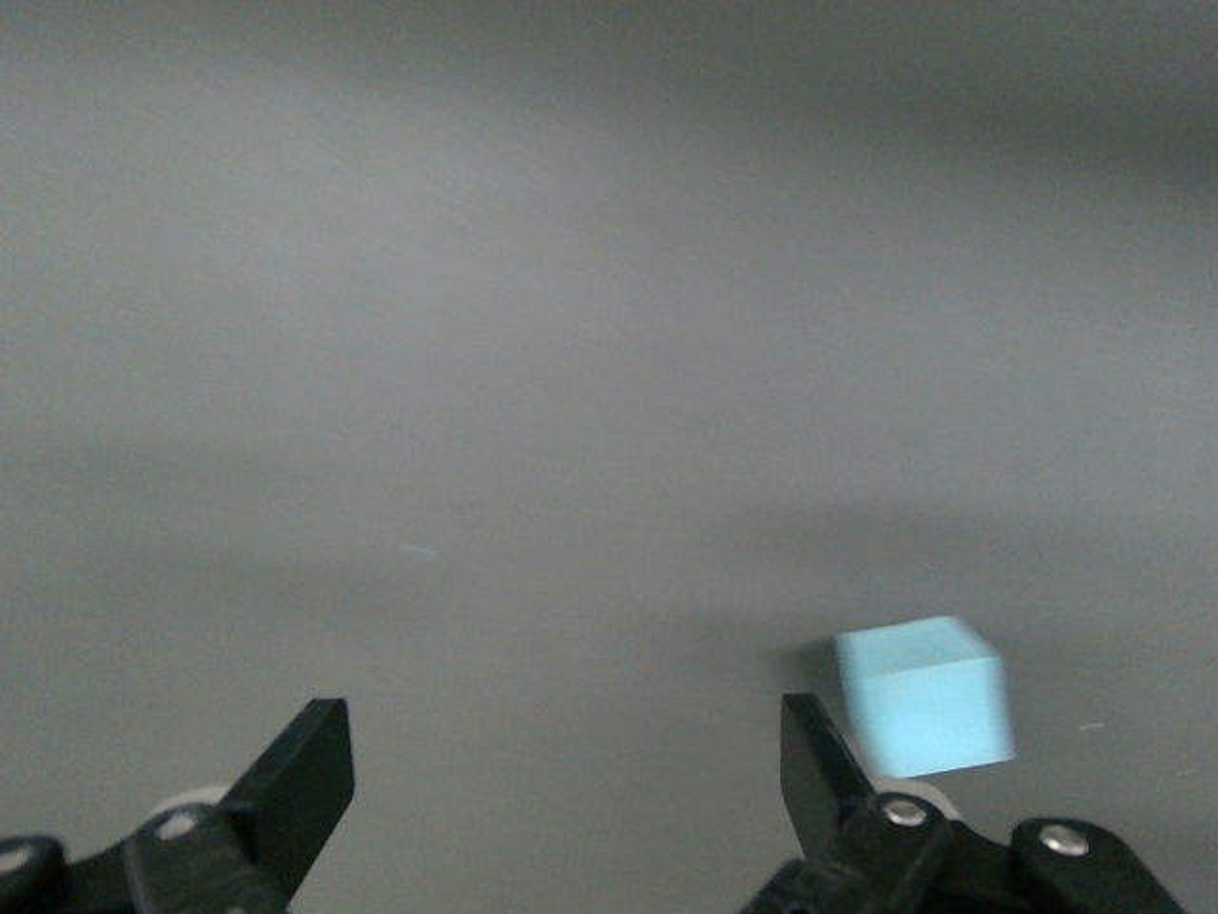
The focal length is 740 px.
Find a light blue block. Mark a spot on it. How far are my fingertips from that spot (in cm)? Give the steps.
Where the fingertips would meet: at (568, 744), depth ≈ 16.4 cm
Light blue block: at (923, 684), depth ≈ 38.7 cm
Forward = object depth - fingertip depth = 38.7 - 16.4 = 22.3 cm
Right of the fingertips ≈ 17.3 cm
Down from the fingertips ≈ 5.3 cm
Straight-line distance = sqrt(forward^2 + right^2 + down^2) = sqrt(22.3^2 + 17.3^2 + 5.3^2) = 28.7 cm
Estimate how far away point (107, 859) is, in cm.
10.6
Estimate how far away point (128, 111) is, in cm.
40.6
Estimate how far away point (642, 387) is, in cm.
41.2
